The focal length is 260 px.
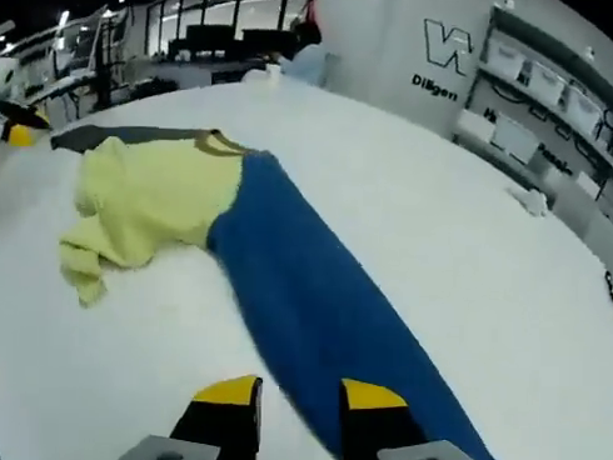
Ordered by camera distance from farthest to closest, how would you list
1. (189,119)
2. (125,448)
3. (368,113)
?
(368,113)
(189,119)
(125,448)

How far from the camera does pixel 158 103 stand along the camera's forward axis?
0.622 meters

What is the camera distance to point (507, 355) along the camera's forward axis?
18.7 centimetres

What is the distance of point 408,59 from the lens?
6.737 feet

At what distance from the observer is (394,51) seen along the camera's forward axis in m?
2.082

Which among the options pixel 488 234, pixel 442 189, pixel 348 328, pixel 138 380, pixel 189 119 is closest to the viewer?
pixel 138 380

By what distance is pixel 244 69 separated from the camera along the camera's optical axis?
2.084 metres

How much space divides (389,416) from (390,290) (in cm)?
16.8

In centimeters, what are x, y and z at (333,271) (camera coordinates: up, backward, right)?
(-3.5, -22.0, 2.3)

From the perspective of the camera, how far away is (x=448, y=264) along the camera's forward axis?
27.7cm

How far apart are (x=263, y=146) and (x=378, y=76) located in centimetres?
249.0

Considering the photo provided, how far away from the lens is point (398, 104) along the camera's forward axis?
2.336m

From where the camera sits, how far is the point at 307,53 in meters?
1.859

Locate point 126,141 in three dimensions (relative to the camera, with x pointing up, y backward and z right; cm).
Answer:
(17.2, -38.5, -32.2)

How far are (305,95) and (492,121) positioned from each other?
2009 mm

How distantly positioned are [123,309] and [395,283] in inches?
9.41

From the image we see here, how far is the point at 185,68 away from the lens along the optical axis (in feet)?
6.579

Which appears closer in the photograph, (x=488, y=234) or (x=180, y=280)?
(x=180, y=280)

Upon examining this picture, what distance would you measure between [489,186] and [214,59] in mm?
2641

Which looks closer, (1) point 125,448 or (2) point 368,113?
(1) point 125,448

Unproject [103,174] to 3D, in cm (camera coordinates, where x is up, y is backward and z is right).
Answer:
(7.8, -25.7, -25.2)

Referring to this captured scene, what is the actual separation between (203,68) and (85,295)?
242.4 cm

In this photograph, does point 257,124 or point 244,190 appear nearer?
point 244,190
